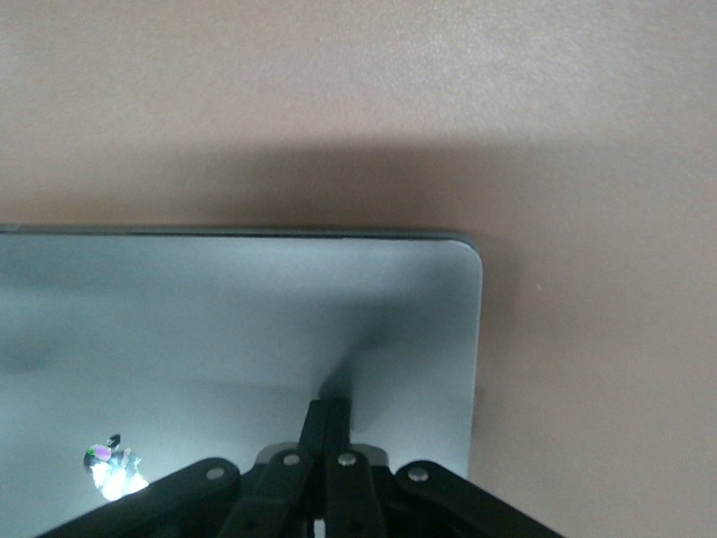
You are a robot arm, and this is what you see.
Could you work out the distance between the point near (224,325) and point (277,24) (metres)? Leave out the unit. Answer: 0.103
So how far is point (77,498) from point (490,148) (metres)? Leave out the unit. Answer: 0.230
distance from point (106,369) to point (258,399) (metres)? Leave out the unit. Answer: 0.063
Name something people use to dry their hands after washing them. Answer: A towel
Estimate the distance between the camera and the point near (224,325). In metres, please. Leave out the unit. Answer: 0.159
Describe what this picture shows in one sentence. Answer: A black gripper is in front of a flat, grey, metallic-looking object with a rounded corner, which rests on a plain beige surface.
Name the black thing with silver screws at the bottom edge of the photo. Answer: A robot gripper
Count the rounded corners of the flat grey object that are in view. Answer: One rounded corner is in view.
